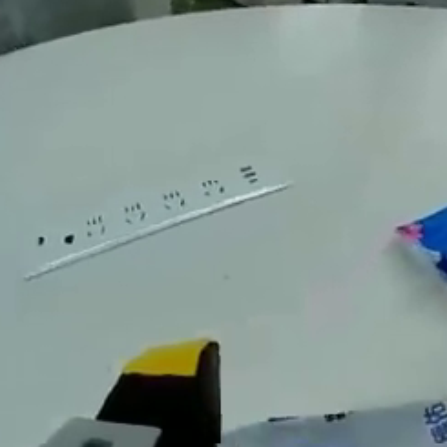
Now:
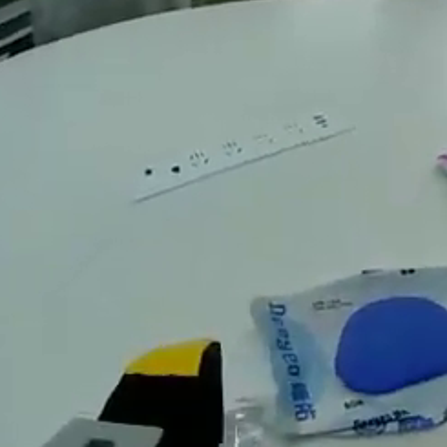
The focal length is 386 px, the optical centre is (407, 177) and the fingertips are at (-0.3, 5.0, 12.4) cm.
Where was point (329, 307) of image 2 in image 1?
out of view
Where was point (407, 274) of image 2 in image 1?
[334, 420]
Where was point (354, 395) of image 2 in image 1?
out of view
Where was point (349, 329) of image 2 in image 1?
out of view
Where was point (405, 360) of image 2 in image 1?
out of view
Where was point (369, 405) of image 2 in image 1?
out of view
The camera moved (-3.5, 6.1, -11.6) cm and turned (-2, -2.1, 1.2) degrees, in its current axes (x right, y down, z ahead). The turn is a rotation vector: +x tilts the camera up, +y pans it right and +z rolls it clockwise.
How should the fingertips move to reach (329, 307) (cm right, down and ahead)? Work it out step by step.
Same point in image 1: out of view, so can't triangulate
Depth: about 28.2 cm
Right of the camera: about -6.0 cm
Down from the camera: about 10.0 cm
Offset = (right, down, depth) - fingertips = (-6.0, 10.0, 28.2) - (-0.3, 5.0, 12.4) = (-5.7, 5.0, 15.8) cm
Between the fingers? no
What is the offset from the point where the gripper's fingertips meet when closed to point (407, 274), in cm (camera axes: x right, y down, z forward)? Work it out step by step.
Same point in image 1: (334, 420)
Lens distortion: too large to triangulate
Depth: about 32.5 cm
Right of the camera: about 0.1 cm
Down from the camera: about 8.3 cm
Offset = (right, down, depth) - fingertips = (0.1, 8.3, 32.5) - (-0.3, 5.0, 12.4) = (0.4, 3.3, 20.1) cm
Between the fingers? no
